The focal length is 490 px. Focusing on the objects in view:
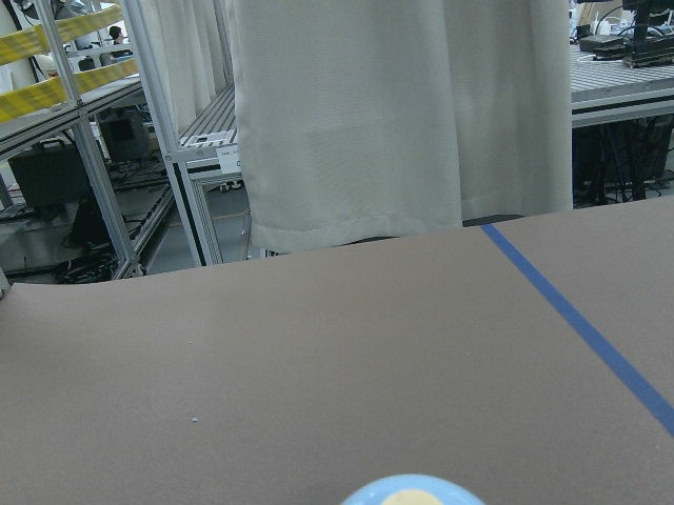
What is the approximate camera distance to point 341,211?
3.269 feet

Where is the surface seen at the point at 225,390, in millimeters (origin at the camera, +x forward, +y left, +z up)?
(256, 58, -71)

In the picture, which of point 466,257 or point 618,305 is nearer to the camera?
point 618,305

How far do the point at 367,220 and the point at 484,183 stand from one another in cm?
25.5

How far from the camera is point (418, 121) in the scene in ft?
2.929

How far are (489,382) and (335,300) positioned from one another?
0.117 meters

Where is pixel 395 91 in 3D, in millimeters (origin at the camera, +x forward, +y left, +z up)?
(888, -106, 297)

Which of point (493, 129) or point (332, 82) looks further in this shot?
point (493, 129)

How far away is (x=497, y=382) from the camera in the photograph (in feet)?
0.769

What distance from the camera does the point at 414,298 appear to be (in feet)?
1.018

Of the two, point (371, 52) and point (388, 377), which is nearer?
point (388, 377)

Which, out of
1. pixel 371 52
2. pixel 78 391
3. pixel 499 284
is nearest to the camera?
pixel 78 391

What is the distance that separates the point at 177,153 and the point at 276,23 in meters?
0.299

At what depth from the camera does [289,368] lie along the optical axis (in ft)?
0.871

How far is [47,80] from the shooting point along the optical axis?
1814mm

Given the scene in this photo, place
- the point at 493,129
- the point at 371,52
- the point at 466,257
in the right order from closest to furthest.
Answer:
the point at 466,257 → the point at 371,52 → the point at 493,129

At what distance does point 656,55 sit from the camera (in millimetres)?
1107

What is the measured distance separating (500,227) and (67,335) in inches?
12.64

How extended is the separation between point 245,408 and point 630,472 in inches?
6.54

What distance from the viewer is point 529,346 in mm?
255

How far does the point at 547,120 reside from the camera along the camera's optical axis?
87.9cm

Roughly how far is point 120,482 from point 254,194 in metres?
0.774

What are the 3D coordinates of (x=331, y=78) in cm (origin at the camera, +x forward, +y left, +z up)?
(88.4, 1.0, 31.9)
